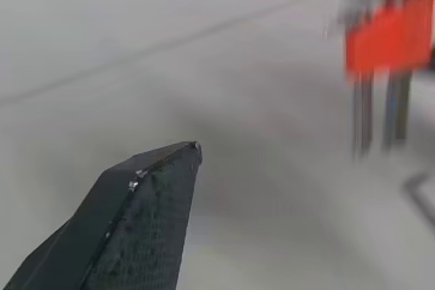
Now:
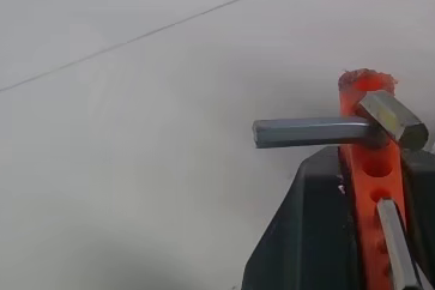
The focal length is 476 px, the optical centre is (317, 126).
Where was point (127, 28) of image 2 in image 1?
[126, 40]
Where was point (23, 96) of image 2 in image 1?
[53, 95]
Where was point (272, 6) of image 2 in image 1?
[240, 36]
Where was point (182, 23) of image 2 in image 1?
[171, 42]
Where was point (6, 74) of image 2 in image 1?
[33, 72]
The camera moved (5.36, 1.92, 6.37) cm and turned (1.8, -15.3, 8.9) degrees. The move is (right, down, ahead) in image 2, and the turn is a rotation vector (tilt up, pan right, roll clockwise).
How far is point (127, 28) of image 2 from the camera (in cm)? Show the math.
In image 1: (126, 40)
Lens distortion: small
Corrected for the turn = (126, 40) rotated by (-1.8, 15.3, -8.9) degrees = (253, 80)
Disparity in x = 253 - 127 = 126 px
Pixels from centre = 253 - 317 = -64 px
Depth = (focal length · move right - pixels from centre · move ahead) / disparity = (476 · 5.36 - (-64) · 6.37) / 126 = (2551.36 - (-407.68)) / 126 = 2959.04 / 126 = 23.5 cm
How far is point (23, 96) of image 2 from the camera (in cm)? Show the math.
In image 1: (53, 95)
Lens distortion: small
Corrected for the turn = (53, 95) rotated by (-1.8, 15.3, -8.9) degrees = (200, 140)
Disparity in x = 200 - 23 = 177 px
Pixels from centre = 200 - 317 = -117 px
Depth = (focal length · move right - pixels from centre · move ahead) / disparity = (476 · 5.36 - (-117) · 6.37) / 177 = (2551.36 - (-745.29)) / 177 = 3296.65 / 177 = 18.6 cm
